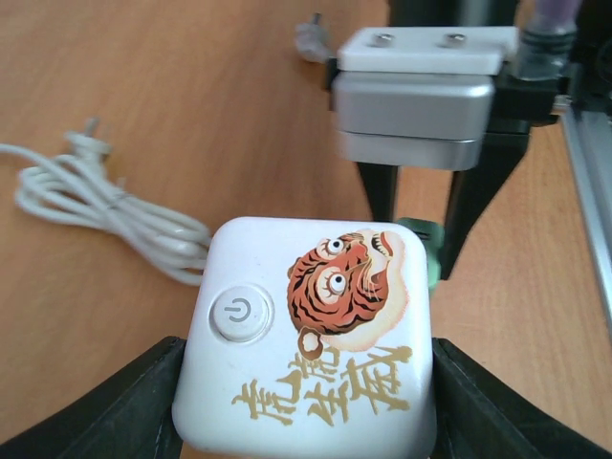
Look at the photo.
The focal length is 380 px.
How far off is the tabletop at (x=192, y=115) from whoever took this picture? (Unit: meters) Roughly 0.346 meters.
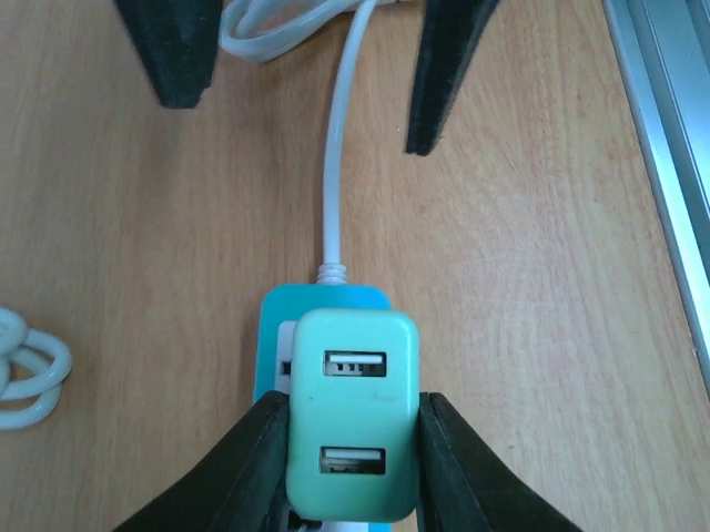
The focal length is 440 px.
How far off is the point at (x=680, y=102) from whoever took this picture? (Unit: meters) Roughly 0.212 meters.
